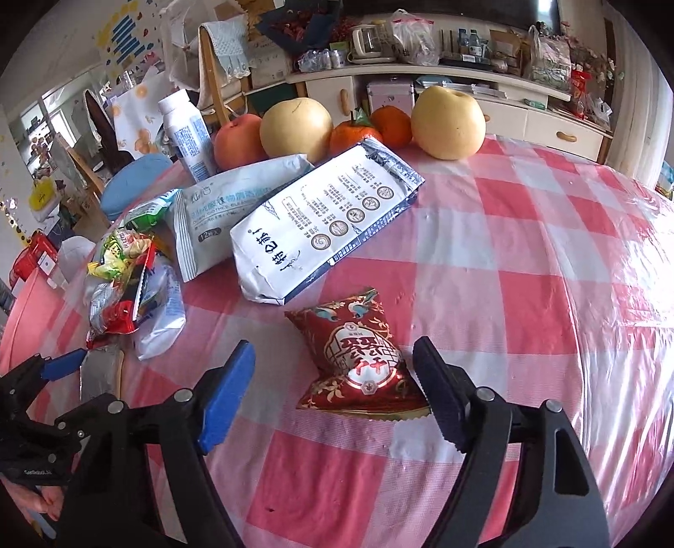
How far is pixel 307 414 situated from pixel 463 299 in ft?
0.342

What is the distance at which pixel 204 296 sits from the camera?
17.3cm

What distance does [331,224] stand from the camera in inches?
6.05

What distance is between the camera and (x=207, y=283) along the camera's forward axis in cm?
18.0

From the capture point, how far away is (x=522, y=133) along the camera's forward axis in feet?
2.846

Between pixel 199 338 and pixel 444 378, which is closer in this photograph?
pixel 444 378

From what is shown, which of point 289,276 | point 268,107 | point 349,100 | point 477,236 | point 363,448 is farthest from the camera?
point 268,107

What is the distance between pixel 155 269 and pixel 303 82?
4.237 ft

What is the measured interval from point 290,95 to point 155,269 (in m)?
1.379

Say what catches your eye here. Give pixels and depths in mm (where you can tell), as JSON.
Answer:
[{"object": "small red snack packet", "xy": [358, 350], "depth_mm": 99}, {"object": "pink bin", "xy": [29, 320]}]

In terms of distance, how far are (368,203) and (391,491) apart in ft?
0.530

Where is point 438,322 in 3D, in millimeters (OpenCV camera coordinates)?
(57, 26, 129)

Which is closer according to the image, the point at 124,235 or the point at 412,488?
the point at 412,488

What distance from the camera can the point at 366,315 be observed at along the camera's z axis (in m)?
0.124

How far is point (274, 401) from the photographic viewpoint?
11.9cm

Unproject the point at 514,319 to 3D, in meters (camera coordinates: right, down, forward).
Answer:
(0.103, 0.025, 0.119)

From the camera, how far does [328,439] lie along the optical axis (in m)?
0.103

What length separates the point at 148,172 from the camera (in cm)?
56.4
